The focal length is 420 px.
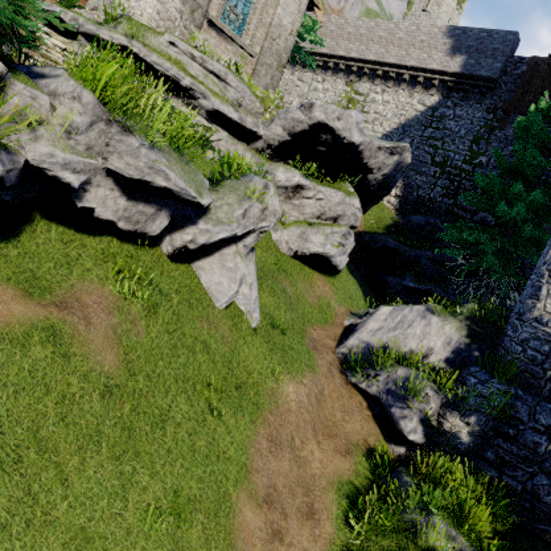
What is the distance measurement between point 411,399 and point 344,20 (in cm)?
2839

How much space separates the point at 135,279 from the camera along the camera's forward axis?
7377mm

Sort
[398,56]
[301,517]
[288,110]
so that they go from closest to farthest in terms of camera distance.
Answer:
[301,517]
[288,110]
[398,56]

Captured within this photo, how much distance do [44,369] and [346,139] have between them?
43.0 ft

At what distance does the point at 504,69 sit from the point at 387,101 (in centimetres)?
685

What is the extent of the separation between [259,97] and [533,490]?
1652 centimetres

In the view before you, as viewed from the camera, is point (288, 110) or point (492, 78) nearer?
point (288, 110)

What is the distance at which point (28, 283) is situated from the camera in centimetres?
615

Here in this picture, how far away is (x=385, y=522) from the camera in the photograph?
7.65 m

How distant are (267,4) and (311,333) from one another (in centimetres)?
1312

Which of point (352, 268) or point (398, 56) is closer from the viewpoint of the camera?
point (352, 268)

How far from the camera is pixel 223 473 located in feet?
21.9

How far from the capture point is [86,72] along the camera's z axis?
6.20 metres

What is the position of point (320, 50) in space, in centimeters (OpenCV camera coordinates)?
(333, -1546, 3060)

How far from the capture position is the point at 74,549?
4.77m

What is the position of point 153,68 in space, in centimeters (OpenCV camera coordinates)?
(-346, -601, 1338)

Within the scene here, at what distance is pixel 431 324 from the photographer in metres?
11.1

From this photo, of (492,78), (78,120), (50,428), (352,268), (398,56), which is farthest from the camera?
(398,56)

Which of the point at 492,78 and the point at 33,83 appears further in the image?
the point at 492,78

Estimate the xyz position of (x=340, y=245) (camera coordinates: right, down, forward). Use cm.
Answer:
(242, -105, 1529)

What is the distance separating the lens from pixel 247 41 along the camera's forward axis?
56.2 ft

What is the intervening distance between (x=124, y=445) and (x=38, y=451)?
1.07 metres

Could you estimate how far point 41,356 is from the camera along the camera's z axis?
5.57 metres
